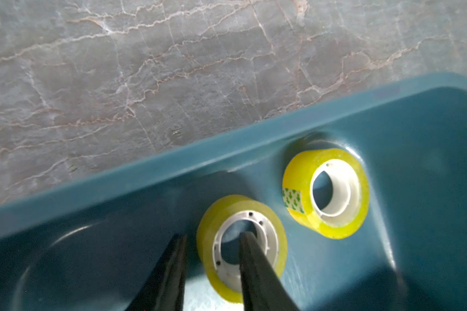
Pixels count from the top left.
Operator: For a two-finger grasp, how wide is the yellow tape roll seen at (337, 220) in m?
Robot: Roughly 0.052 m.
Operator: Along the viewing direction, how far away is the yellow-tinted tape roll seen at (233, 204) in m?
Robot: Depth: 0.096 m.
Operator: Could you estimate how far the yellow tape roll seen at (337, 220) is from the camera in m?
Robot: The depth is 0.112 m.
